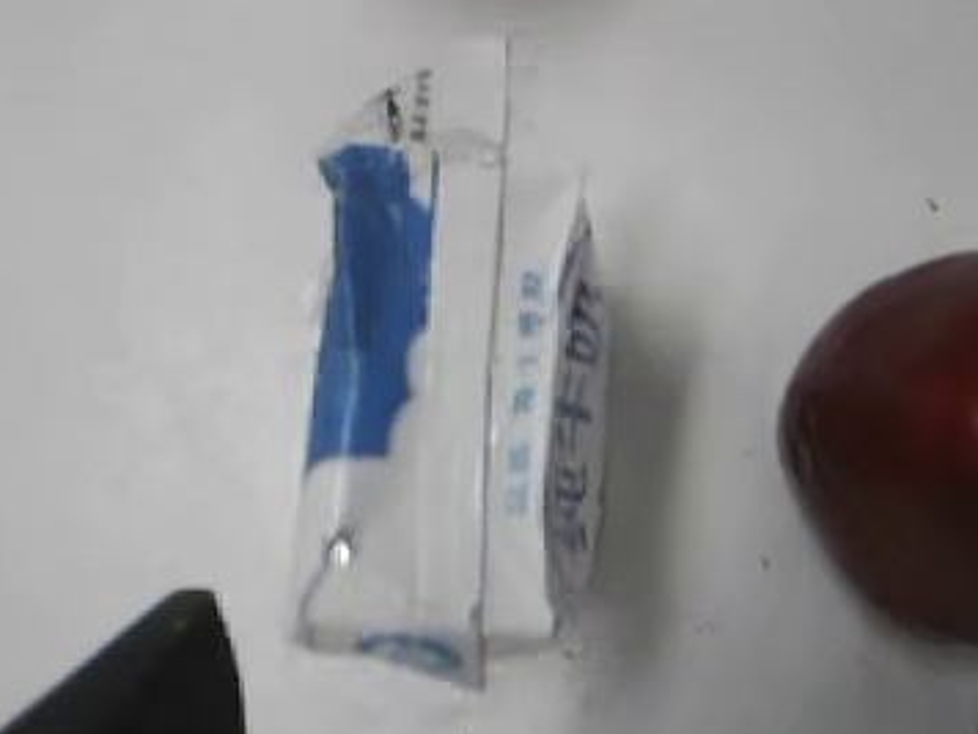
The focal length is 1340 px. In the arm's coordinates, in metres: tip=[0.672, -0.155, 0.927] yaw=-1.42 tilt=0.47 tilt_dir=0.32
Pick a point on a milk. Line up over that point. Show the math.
Milk: at (451, 432)
Going straight down, the gripper lands at: (663, 575)
Gap right in the image ≈ -0.021 m
Gap up in the image ≈ 0.024 m
Image right, in the arm's axes = (cos(yaw), sin(yaw)) = (cos(-1.42), sin(-1.42)) = (0.150, -0.989)
Image up, in the arm's axes = (-sin(yaw), cos(yaw)) = (0.989, 0.150)
Move = gap right × image right + gap up × image up = -0.021 × (0.150, -0.989) + 0.024 × (0.989, 0.150) = (0.021, 0.024) m
Goal = tip + move = (0.672, -0.155) + (0.021, 0.024) = (0.693, -0.131) m
Distance to move = √(0.021² + 0.024²) = 0.032 m
Lined up already (within 0.02 m)? 0.032 ≥ 0.02, so no
